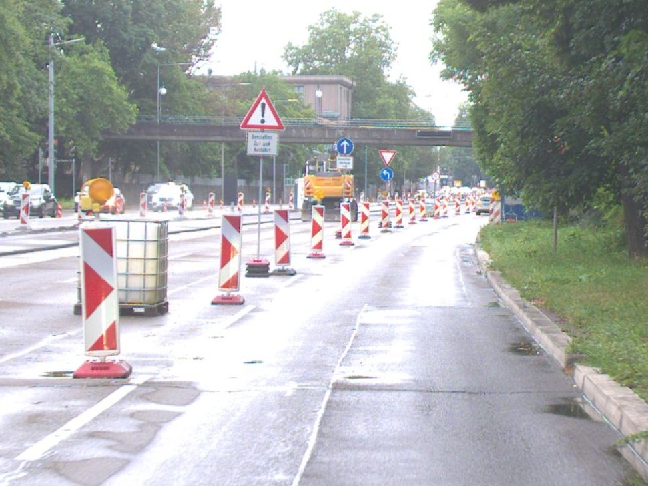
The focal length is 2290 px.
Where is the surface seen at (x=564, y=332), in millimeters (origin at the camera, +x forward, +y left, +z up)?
(22889, -2410, -889)

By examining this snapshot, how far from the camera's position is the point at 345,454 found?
1313cm

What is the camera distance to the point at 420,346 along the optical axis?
21.7 metres

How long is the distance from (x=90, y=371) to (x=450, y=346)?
4438mm

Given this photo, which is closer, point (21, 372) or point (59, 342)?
point (21, 372)

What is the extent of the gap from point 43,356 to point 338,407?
16.3ft

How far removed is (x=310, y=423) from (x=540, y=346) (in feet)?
23.9

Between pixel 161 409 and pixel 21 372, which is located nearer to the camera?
pixel 161 409

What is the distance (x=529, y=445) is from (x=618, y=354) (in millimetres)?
5283

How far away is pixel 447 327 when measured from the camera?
24796 millimetres

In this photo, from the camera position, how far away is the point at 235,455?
13.1 meters

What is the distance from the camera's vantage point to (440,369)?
62.5ft

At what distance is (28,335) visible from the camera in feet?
74.0

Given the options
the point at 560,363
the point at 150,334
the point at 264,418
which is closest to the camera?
the point at 264,418

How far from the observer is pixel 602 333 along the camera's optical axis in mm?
21453

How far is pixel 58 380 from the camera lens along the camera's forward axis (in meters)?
17.9

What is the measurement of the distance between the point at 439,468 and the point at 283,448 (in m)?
1.21

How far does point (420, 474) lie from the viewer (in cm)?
1242

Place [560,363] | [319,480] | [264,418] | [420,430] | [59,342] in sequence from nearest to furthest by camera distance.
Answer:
[319,480]
[420,430]
[264,418]
[560,363]
[59,342]

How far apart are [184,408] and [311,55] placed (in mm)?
27413

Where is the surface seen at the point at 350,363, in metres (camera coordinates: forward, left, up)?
(19.76, -0.22, -1.03)

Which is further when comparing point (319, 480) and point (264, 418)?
point (264, 418)

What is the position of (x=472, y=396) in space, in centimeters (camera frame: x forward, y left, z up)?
(1675, -109, -112)
